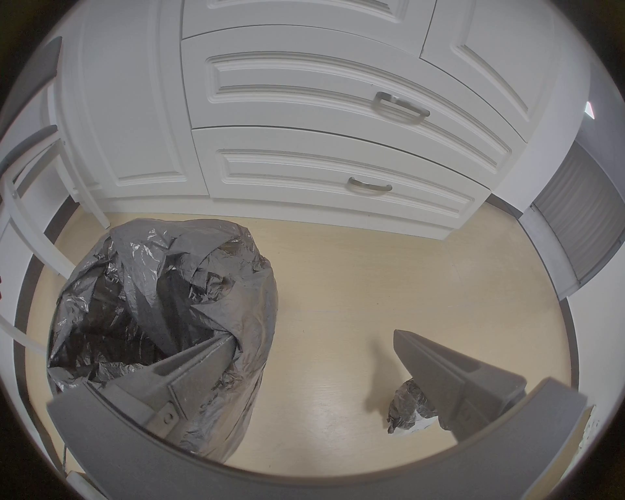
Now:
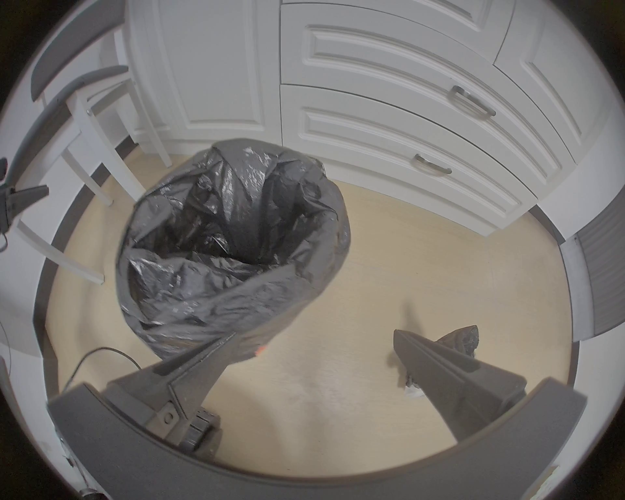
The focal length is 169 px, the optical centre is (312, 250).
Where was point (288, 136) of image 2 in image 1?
[211, 183]
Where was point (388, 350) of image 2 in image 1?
[363, 396]
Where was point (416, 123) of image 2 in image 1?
[342, 145]
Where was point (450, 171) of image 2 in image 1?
[391, 187]
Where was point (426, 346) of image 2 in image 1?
on the gripper
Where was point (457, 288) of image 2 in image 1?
[425, 304]
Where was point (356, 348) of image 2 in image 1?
[326, 403]
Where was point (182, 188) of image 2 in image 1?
[88, 284]
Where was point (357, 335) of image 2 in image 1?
[324, 390]
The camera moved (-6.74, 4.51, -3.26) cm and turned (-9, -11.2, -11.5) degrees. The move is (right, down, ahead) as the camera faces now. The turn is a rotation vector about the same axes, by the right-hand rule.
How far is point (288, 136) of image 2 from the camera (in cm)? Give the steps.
In image 1: (211, 183)
Lens distortion: too large to triangulate
Depth by eye ≈ 39.9 cm
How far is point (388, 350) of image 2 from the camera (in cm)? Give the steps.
In image 1: (363, 396)
Lens distortion: too large to triangulate
Depth by eye ≈ 31.5 cm
